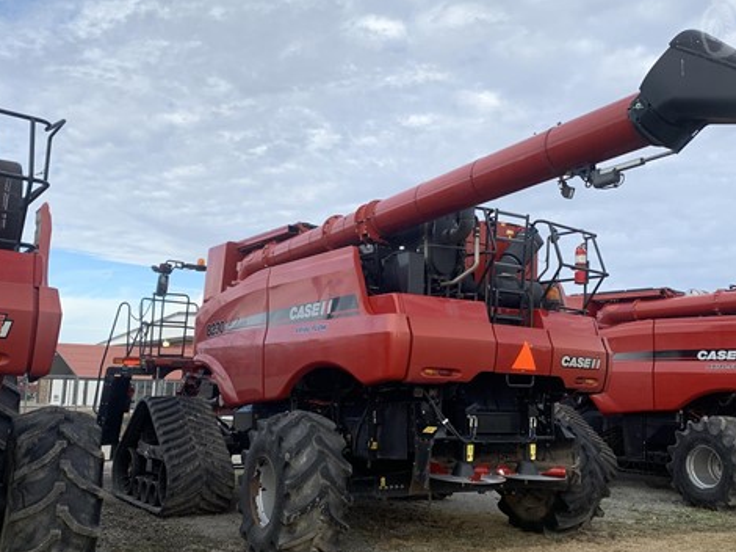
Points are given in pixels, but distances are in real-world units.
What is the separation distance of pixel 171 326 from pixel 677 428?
25.2 feet

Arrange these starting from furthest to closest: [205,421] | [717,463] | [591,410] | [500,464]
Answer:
[591,410] → [717,463] → [205,421] → [500,464]

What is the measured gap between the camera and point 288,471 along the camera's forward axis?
5.75 m

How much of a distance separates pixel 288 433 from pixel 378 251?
188cm

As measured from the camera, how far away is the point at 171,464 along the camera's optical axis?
7.62 metres

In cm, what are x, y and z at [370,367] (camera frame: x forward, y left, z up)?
(587, -2, -72)

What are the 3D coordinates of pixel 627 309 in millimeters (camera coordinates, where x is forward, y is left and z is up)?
(12269, -4298, -560)

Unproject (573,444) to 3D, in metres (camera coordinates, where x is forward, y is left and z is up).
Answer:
(7.01, -1.96, -1.60)

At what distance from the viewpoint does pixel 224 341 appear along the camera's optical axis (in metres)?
8.29

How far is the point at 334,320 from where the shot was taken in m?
6.40

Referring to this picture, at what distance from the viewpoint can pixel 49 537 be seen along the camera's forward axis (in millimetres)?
4405

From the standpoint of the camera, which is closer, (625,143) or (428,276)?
(625,143)

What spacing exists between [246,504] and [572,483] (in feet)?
10.0

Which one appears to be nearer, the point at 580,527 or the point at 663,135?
the point at 663,135

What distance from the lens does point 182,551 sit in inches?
241

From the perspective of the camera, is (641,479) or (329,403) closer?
(329,403)

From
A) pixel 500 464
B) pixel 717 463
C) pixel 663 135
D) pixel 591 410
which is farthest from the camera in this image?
pixel 591 410

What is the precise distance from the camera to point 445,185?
5.92 metres

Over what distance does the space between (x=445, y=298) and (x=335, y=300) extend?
947 millimetres

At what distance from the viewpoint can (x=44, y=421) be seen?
475 centimetres

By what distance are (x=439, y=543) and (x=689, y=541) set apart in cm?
256

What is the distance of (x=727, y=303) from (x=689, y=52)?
7.63m

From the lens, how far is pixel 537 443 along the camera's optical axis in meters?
6.89
